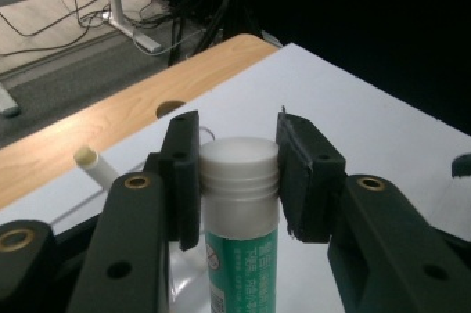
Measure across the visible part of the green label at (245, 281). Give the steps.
Actual span ≈ 2.3 cm
Edge pixels: (211, 281), (274, 281)
Span in pixels = 274 - 211 = 63 px
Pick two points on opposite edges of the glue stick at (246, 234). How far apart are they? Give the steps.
Actual span ≈ 2.5 cm
Edge pixels: (205, 235), (276, 234)
Span in pixels = sqrt((276 - 205)^2 + (235 - 234)^2) = 71 px
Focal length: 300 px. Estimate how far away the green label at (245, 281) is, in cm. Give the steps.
Distance from the camera = focal length * actual span / span in pixels = 300 * 2.3 / 63 = 11.0 cm
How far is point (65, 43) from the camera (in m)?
1.580
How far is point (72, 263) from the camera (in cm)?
7.0
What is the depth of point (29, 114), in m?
1.253
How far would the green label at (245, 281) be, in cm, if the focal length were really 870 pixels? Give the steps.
Distance from the camera = focal length * actual span / span in pixels = 870 * 2.3 / 63 = 31.8 cm
